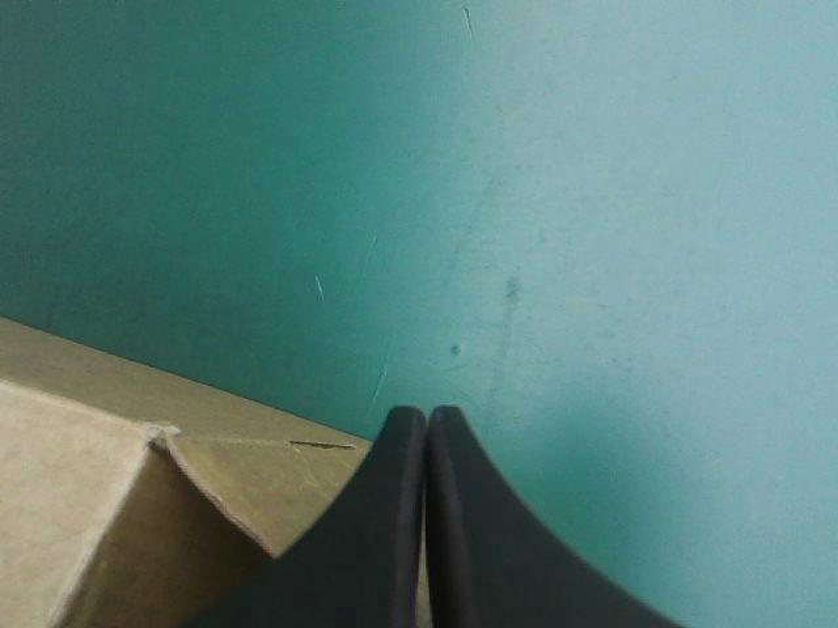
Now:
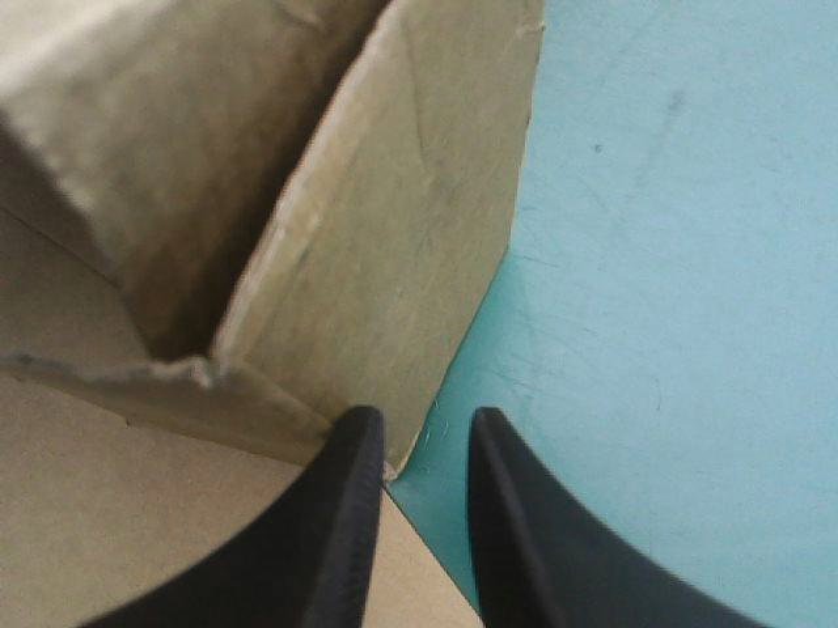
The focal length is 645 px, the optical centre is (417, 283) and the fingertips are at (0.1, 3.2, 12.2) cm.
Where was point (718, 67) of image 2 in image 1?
[542, 247]
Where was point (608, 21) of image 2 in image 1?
[438, 224]
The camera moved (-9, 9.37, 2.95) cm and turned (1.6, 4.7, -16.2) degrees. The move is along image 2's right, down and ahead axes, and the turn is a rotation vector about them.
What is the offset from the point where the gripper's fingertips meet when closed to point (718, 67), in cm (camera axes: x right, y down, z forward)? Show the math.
Match in image 1: (542, 247)
Lens distortion: small
Corrected for the turn = (542, 247) rotated by (-1.6, -4.7, 16.2) degrees = (491, 294)
Parallax in x = 491 − 718 = -227 px
Pixels from centre = 491 − 417 = 74 px
Depth = (focal length × move right − pixels from centre × move ahead) / parallax = (645 × (-9) − 74 × 2.95) / (-227) = (-5805 − 218.3) / (-227) = -6023.3 / (-227) = 26.5 cm
Right of the camera ≈ 12.2 cm
Down from the camera ≈ -8.8 cm
Offset = (right, down, depth) − fingertips = (12.2, -8.8, 26.5) − (0.1, 3.2, 12.2) = (12.1, -12.0, 14.3) cm
If I closed now, would that point be between the fingertips? no
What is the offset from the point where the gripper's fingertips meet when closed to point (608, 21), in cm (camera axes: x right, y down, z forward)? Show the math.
Match in image 1: (438, 224)
Lens distortion: small
Corrected for the turn = (438, 224) rotated by (-1.6, -4.7, 16.2) degrees = (399, 243)
Parallax in y = 243 − 21 = 222 px
Pixels from centre = 243 − 283 = -40 px
Depth = (focal length × move down − pixels from centre × move ahead) / parallax = (645 × 9.37 − (-40) × 2.95) / 222 = (6043.65 − (-118)) / 222 = 6161.65 / 222 = 27.8 cm
Right of the camera = (x − centre x) × depth / focal length = (608 − 417) × 27.8 / 645 = 8.2 cm
Down from the camera = (y − centre y) × depth / focal length = (21 − 283) × 27.8 / 645 = -11.3 cm
Offset = (right, down, depth) − fingertips = (8.2, -11.3, 27.8) − (0.1, 3.2, 12.2) = (8.1, -14.5, 15.6) cm
If I closed now, would that point be between the fingertips? no
